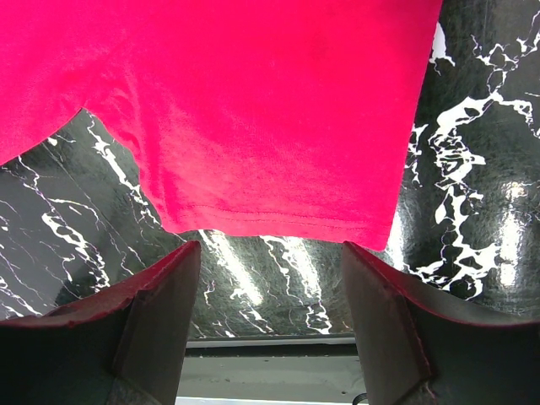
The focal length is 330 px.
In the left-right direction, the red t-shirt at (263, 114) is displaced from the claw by 3mm to the left.
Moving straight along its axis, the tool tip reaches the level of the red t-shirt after 77mm.
